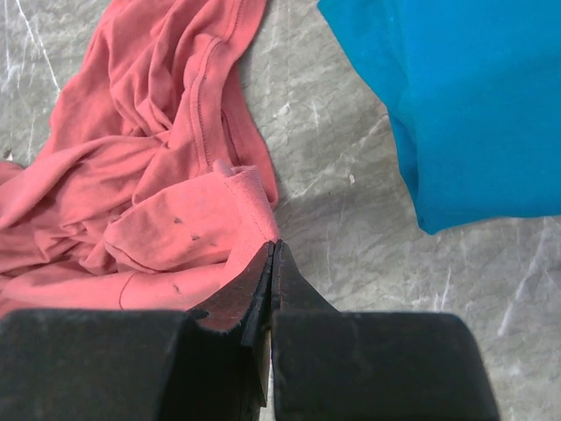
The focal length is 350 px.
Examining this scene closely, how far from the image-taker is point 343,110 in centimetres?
28.3

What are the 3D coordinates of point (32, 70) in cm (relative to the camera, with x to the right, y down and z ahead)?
(-27.4, -14.8, 36.7)

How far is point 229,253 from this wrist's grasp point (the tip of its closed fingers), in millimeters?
98

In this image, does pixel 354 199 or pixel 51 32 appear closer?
pixel 354 199

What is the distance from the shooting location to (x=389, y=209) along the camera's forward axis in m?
0.270

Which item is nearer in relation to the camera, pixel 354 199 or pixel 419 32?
pixel 419 32

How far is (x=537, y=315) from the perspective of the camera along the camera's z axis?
9.52 inches

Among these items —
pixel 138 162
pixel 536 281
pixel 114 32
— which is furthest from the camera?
pixel 114 32

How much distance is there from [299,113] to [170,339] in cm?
27.7

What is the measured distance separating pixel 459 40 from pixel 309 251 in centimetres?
17.8

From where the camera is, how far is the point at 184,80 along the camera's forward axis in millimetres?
287

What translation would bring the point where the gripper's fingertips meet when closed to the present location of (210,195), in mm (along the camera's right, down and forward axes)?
(-42, -27, 64)

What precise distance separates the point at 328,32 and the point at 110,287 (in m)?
0.276

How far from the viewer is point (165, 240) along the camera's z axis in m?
0.241

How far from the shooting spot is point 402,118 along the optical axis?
0.213 meters

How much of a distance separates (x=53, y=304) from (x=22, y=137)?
191 millimetres

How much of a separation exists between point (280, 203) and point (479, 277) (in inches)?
6.41

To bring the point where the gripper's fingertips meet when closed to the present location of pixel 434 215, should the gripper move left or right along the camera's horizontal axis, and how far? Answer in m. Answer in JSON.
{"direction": "right", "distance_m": 0.095}

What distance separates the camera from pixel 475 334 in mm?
251

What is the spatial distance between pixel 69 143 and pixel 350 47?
264mm

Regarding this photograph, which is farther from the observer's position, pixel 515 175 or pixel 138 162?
pixel 138 162

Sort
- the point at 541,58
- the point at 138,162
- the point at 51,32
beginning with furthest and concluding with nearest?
the point at 51,32, the point at 138,162, the point at 541,58

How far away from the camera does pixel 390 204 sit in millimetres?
270

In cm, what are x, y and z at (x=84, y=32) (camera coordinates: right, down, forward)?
(-21.0, -18.2, 35.2)

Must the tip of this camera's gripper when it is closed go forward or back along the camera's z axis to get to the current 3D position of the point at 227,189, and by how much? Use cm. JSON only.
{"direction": "forward", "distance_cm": 5.2}

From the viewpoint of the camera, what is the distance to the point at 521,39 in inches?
6.98

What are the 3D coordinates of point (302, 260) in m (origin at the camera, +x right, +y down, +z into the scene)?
(0.013, 0.042, 0.286)
